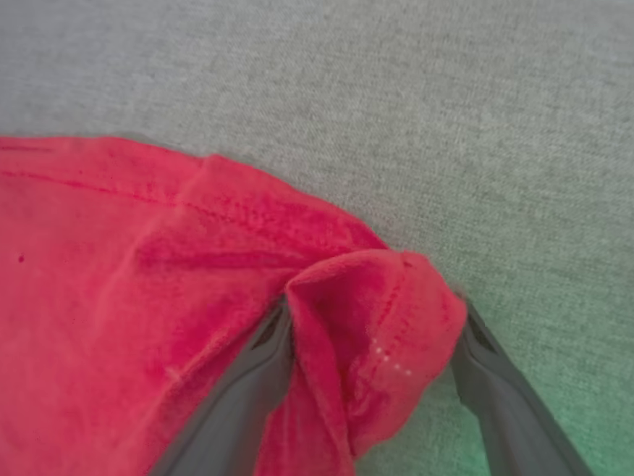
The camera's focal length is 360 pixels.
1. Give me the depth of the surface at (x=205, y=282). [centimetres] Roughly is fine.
Looks like 11 centimeters.
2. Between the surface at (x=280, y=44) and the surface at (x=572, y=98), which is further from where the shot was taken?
The surface at (x=280, y=44) is the farther one.
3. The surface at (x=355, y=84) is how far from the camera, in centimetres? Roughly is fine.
Around 12 centimeters.
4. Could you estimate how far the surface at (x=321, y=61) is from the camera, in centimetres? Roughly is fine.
12 centimeters.
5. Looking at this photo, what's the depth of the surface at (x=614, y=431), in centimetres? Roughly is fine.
Maybe 8 centimeters.
